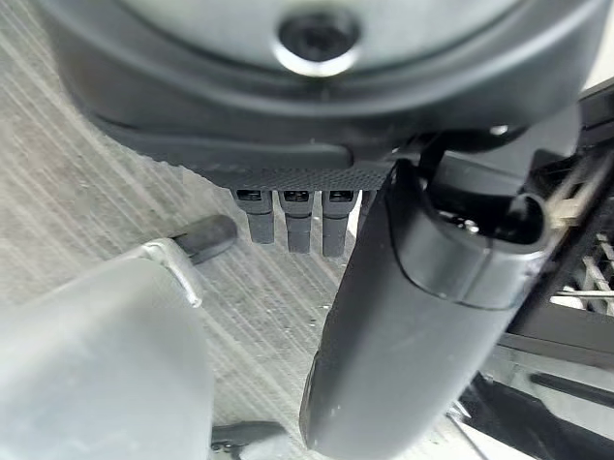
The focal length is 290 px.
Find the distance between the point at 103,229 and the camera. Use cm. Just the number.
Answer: 53.5
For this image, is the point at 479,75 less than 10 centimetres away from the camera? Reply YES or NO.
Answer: YES
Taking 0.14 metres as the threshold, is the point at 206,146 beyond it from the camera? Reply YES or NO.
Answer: NO
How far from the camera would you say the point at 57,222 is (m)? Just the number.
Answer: 0.523
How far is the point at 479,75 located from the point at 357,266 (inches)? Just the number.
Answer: 1.7
